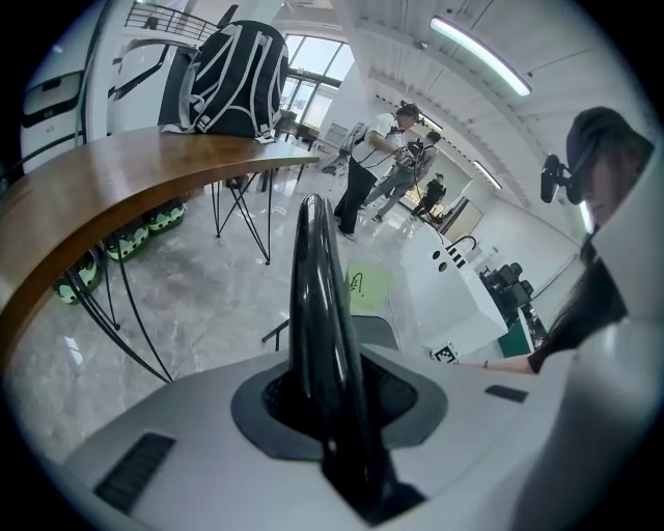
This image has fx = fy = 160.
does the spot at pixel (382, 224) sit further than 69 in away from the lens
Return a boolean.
True

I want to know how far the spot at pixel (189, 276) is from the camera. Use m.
0.716 m

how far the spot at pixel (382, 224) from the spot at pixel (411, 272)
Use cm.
122.7 cm

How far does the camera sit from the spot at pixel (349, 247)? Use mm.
1663 mm

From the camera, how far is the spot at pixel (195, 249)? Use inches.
32.8 in

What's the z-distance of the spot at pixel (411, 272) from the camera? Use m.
1.798 m

